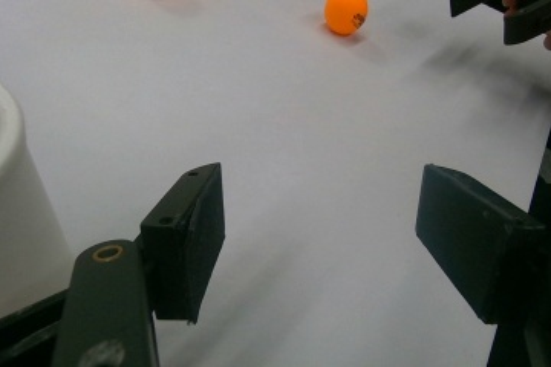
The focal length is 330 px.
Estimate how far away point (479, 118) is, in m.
0.283
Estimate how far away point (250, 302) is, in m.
0.143
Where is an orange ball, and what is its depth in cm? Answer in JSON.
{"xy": [340, 22], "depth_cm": 30.1}
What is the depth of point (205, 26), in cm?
27.3
